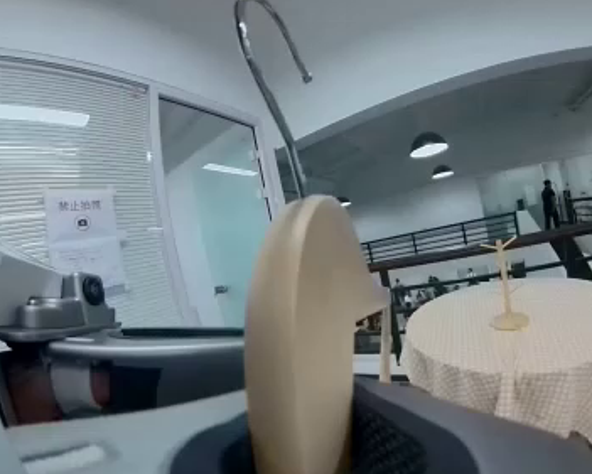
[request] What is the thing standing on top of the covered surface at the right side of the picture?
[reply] A small wooden stand with pegs
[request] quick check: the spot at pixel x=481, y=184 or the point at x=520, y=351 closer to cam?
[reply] I'd say the point at x=520, y=351.
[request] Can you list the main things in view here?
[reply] Hanger, gripper, round table, peg stand, glass door, blinds, paper sign, railings, hanging lamps
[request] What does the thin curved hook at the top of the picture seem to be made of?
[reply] It seems to be made of shiny metal.
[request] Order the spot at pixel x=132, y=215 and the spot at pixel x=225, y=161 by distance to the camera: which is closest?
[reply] The spot at pixel x=132, y=215 sits closer.
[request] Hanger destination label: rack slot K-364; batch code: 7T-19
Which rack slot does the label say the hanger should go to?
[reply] The label says it should go to rack slot K-364.
